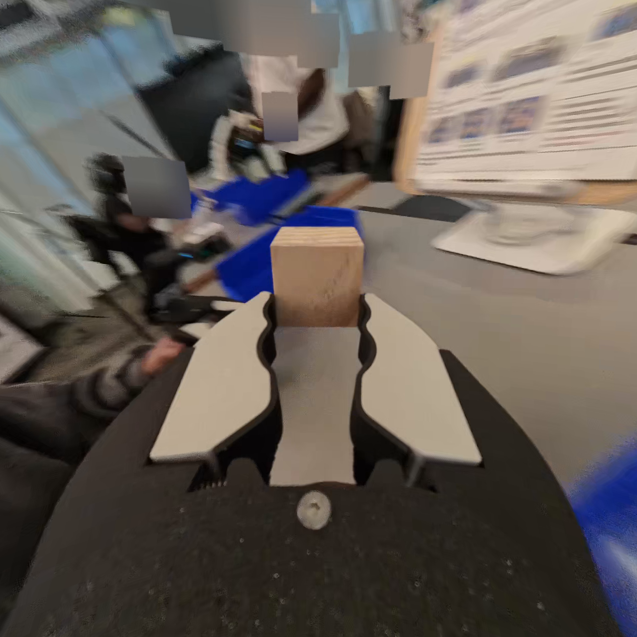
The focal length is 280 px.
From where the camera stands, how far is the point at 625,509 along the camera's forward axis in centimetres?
19.5

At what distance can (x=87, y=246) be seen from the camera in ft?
6.750

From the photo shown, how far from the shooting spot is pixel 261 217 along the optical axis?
1060 millimetres

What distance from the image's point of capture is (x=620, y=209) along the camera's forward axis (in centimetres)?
41.3

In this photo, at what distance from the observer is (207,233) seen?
133.1 cm

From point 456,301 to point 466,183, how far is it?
0.158 metres

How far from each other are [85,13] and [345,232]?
5066mm

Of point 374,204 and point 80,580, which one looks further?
point 374,204

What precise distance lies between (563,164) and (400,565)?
397 millimetres

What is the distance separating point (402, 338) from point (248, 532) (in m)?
0.071

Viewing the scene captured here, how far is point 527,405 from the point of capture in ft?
0.882

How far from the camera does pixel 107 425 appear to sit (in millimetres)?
434

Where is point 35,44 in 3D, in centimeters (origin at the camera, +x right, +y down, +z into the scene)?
(-317.5, -309.2, 309.4)

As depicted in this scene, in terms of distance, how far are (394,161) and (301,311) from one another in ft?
6.618

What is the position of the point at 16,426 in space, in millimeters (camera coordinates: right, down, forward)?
(-374, 132, 345)

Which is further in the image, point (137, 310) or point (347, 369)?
point (137, 310)

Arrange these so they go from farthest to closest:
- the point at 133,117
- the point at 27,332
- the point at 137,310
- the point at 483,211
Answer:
the point at 133,117, the point at 137,310, the point at 27,332, the point at 483,211

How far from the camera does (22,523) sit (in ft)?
0.874

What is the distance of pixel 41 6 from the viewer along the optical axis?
8.784ft

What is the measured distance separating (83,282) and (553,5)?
525.8 cm

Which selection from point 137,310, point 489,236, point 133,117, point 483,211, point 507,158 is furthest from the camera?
point 133,117

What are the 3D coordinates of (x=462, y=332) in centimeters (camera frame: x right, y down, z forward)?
(18.7, 1.6, 36.1)

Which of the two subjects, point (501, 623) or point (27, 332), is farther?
point (27, 332)
